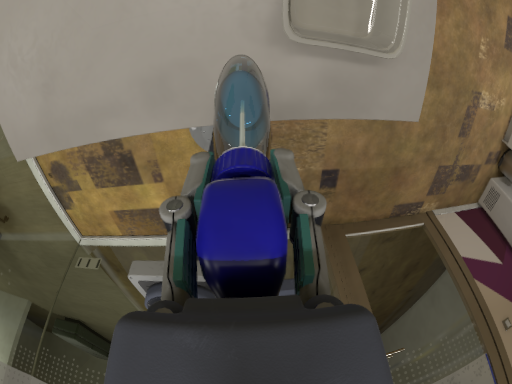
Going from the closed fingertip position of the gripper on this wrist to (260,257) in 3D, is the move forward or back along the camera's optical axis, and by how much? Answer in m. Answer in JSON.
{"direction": "back", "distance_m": 0.057}

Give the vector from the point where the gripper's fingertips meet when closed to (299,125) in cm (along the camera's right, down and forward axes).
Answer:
(23.8, -34.6, 109.8)

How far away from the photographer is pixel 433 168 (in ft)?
4.76

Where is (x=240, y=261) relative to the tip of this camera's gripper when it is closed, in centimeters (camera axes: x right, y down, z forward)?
(0.2, 3.0, -5.7)

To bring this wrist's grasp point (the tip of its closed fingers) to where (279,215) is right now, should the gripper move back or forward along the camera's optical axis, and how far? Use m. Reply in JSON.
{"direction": "back", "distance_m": 0.049}

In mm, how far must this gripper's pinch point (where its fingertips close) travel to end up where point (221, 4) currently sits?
329

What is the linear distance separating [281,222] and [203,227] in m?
0.03

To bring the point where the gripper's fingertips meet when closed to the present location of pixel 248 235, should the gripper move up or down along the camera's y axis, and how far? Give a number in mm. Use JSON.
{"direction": "down", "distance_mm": 21}

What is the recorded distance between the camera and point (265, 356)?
4.4 centimetres

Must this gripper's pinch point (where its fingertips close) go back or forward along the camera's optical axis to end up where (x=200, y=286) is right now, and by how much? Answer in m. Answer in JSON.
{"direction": "forward", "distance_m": 0.196}

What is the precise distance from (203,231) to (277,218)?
27 mm

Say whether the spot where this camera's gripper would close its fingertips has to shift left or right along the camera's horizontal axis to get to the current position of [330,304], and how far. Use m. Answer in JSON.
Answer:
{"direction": "right", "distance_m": 0.030}

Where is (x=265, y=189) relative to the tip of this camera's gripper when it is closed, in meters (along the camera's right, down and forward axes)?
(0.011, 0.005, -0.040)

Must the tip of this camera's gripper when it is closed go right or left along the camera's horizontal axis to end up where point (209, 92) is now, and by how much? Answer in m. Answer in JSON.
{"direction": "left", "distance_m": 0.073}

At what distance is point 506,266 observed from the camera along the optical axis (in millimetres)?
1159

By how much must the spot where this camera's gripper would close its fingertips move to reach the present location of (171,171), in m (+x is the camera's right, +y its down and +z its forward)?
(-0.495, -0.116, 1.241)

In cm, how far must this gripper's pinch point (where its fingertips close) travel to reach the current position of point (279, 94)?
31.4

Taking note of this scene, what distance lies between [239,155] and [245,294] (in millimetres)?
70

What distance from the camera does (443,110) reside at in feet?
3.80

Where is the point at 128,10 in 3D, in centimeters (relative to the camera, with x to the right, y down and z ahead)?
(-20.9, -29.8, 27.9)
